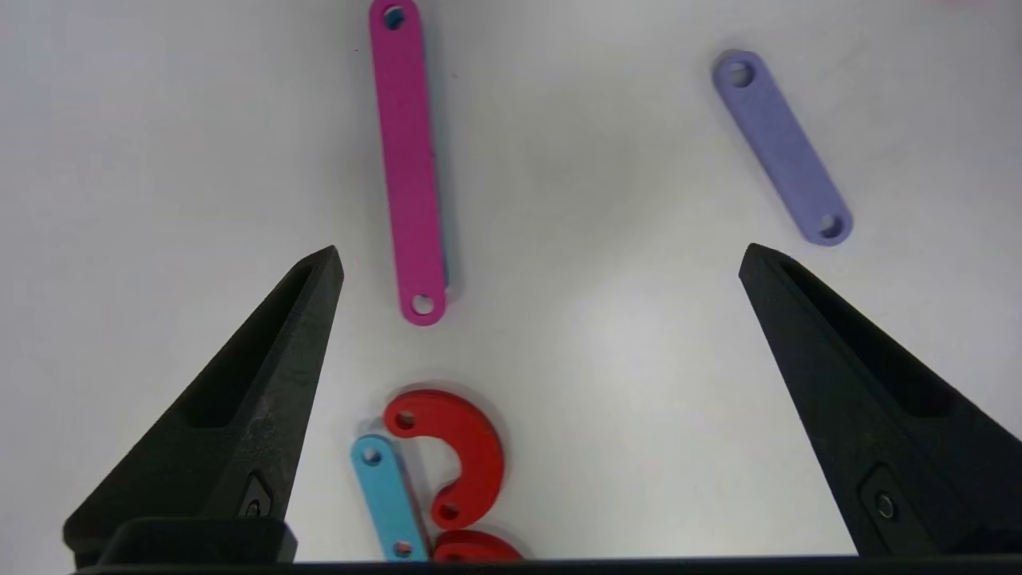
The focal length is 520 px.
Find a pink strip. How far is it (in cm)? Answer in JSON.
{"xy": [399, 58], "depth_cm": 19.8}
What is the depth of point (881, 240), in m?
0.213
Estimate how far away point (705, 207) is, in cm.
21.5
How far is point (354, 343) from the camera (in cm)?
24.0
